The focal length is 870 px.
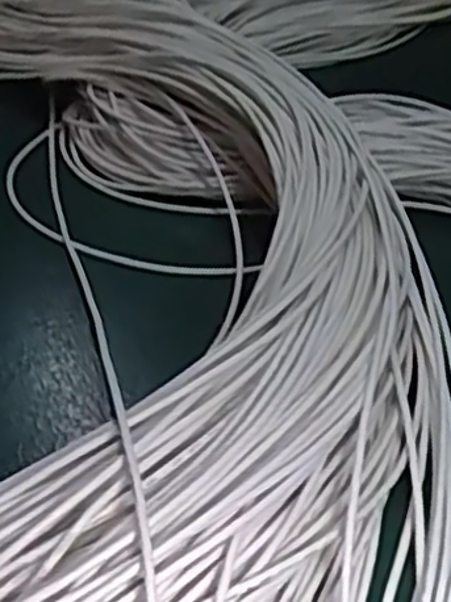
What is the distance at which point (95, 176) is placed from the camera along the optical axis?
543 millimetres

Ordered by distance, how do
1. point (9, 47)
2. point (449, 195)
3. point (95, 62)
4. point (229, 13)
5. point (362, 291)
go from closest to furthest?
point (362, 291) < point (449, 195) < point (95, 62) < point (9, 47) < point (229, 13)

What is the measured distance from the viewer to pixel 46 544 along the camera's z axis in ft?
0.911

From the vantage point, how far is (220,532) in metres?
0.278

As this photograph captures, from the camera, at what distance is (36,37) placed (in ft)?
2.064

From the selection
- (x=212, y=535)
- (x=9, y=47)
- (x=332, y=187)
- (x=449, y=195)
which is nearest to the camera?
(x=212, y=535)

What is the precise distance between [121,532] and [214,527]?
29 mm

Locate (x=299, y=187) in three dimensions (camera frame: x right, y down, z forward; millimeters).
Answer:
(34, -52, 404)

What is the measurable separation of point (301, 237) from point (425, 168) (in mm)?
147

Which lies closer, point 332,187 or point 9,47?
point 332,187

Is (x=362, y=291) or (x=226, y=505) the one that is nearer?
(x=226, y=505)

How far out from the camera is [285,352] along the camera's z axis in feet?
1.086

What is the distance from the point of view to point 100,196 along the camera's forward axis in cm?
53.4

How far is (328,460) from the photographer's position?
1.016 ft

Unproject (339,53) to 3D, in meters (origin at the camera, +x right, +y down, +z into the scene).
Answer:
(0.093, -0.200, 0.710)

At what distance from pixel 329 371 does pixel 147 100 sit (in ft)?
0.883

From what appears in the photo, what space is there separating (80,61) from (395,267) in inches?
11.12

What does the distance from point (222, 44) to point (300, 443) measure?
0.290 m

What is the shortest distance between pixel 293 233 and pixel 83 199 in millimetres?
195

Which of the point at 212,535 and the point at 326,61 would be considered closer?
the point at 212,535

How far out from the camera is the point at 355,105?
0.555 m

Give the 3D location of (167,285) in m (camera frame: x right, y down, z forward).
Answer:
(-0.030, -0.008, 0.461)

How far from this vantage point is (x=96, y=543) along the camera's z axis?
0.273 metres
